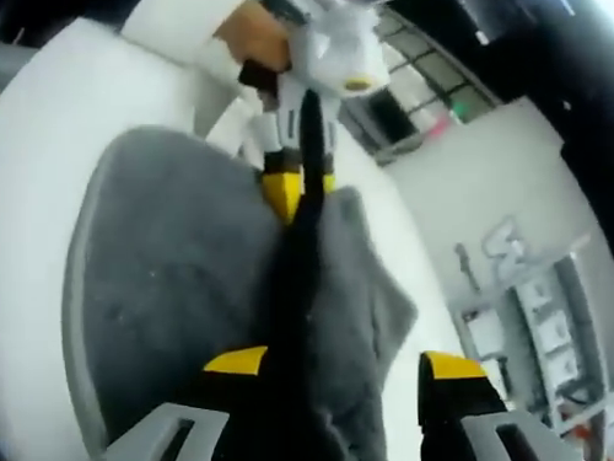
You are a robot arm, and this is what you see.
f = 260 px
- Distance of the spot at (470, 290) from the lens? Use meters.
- 2.181 meters.
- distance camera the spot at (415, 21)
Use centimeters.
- 346.7 centimeters.
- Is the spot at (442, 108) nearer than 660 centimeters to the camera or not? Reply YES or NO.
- YES.
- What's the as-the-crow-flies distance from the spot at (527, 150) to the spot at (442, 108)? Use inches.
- 61.5 inches.
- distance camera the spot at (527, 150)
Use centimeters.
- 192.1 centimeters.
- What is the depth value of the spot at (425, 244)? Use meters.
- 2.538 meters.
